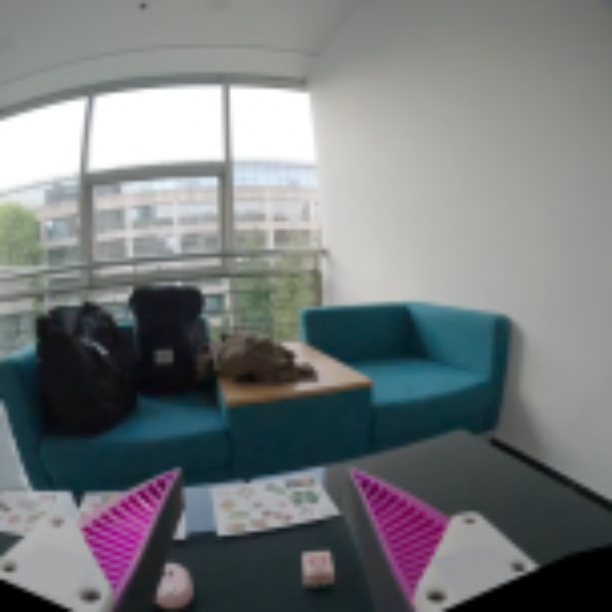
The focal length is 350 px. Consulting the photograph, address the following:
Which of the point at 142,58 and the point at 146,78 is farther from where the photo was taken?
the point at 146,78

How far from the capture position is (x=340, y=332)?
5.745 ft

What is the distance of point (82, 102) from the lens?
8.073ft

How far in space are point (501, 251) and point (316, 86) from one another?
8.259ft

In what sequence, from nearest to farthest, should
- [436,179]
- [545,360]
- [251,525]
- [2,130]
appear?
1. [251,525]
2. [545,360]
3. [436,179]
4. [2,130]

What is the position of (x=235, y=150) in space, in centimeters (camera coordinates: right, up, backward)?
(-60.3, 144.2, -298.2)

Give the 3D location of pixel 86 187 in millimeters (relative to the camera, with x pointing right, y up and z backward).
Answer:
(-1915, 1128, -2591)

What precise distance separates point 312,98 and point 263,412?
3.12 meters

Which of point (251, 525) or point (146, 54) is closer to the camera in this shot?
point (251, 525)

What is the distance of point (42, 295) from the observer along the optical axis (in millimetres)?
2462

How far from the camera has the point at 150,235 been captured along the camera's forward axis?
9.357 feet

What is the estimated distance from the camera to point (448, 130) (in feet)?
4.88

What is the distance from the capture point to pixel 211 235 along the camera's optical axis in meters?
3.02

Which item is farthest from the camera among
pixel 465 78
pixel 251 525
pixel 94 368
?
pixel 465 78

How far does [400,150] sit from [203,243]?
186.9 cm

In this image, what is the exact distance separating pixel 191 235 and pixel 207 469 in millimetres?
2440

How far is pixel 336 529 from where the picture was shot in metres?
0.48

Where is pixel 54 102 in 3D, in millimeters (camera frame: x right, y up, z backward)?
(-2330, 2105, -2312)

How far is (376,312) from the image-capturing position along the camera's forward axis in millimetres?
1829

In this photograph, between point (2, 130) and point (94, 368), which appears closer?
point (94, 368)

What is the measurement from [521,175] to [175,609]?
1630 millimetres

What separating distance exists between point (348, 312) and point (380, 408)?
0.73 m

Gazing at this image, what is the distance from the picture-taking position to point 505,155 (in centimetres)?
119.9
